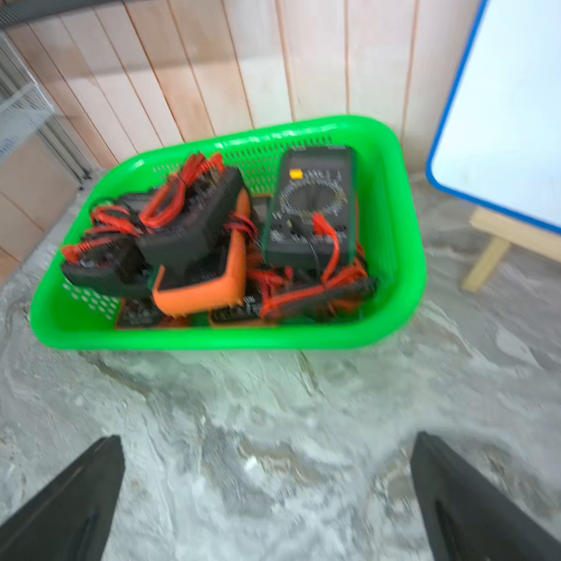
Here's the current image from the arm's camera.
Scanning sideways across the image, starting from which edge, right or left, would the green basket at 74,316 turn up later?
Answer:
right
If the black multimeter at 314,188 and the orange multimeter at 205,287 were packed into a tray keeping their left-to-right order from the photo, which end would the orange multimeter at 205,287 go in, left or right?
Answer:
left
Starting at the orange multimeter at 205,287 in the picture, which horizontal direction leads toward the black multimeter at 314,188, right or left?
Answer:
right
